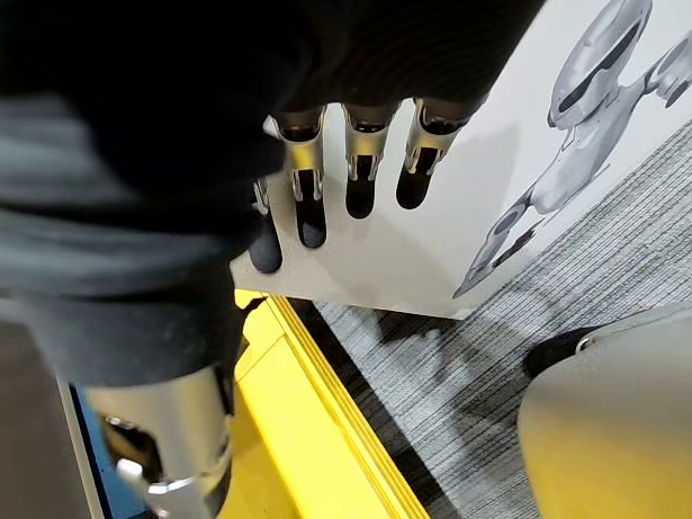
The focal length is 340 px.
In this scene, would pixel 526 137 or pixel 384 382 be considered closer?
pixel 526 137

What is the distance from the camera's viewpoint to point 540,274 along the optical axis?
0.539 metres

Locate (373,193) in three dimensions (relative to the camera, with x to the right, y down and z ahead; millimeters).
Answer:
(12, -29, 152)

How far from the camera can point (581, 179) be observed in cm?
36.3

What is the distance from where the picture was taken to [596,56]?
7.48 inches

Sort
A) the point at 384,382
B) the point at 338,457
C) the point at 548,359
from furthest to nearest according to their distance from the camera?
the point at 384,382, the point at 548,359, the point at 338,457

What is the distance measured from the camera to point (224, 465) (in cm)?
7.9

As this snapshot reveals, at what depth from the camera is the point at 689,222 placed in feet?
1.500

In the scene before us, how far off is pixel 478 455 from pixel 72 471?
937 millimetres

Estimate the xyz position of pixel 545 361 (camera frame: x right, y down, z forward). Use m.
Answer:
(0.298, 0.154, 0.515)

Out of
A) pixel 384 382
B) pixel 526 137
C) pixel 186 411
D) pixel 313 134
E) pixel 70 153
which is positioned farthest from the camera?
pixel 384 382

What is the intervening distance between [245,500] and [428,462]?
305 mm

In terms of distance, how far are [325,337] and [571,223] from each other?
18.79 inches

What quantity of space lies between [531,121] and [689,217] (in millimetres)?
429

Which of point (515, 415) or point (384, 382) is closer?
point (515, 415)

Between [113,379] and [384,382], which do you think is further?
[384,382]

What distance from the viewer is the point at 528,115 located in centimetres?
19.8

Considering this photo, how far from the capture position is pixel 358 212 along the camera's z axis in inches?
6.35

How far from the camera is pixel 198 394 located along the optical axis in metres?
0.063

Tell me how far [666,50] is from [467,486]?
0.600 meters

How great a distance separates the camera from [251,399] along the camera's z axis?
0.508 meters

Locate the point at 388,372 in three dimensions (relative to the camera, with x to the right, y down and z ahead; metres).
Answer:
(0.079, 0.212, 0.637)

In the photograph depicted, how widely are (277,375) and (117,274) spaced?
0.482 m
